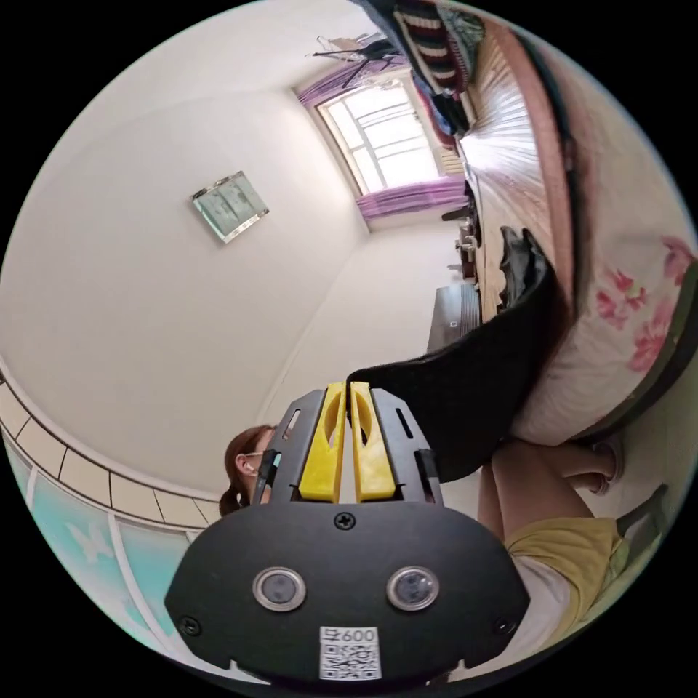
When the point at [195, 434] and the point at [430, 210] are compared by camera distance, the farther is the point at [430, 210].
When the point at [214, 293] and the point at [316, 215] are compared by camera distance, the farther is the point at [316, 215].
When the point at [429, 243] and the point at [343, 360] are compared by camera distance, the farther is the point at [429, 243].
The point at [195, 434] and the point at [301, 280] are 2.69 m apart.
